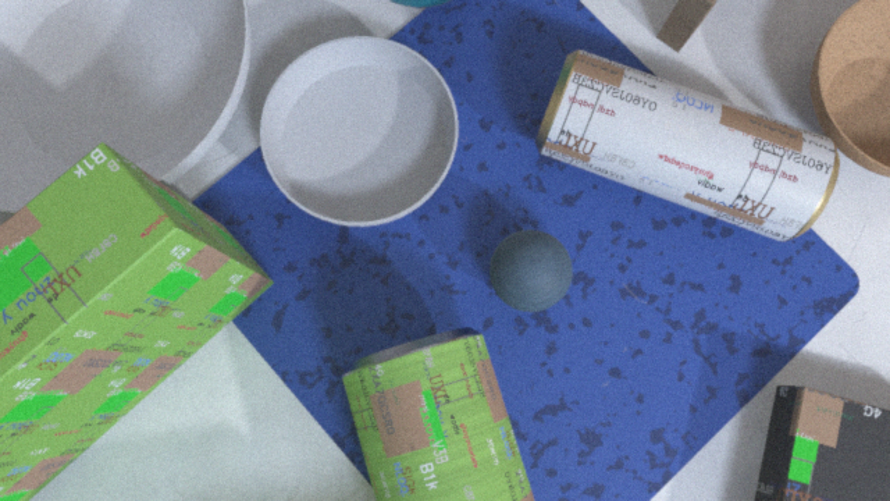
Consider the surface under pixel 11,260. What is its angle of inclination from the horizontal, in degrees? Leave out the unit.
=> 0
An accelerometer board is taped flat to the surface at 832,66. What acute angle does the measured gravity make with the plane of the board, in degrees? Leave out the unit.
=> 49
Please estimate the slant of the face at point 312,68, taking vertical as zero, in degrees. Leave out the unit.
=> 14
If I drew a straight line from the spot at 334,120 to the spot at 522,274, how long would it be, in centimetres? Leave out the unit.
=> 13.2
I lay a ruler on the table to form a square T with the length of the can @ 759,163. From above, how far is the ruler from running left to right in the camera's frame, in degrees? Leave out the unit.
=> 69
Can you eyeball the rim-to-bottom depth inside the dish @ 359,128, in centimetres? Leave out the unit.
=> 2.1
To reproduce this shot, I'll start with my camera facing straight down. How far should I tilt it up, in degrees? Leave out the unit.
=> 10
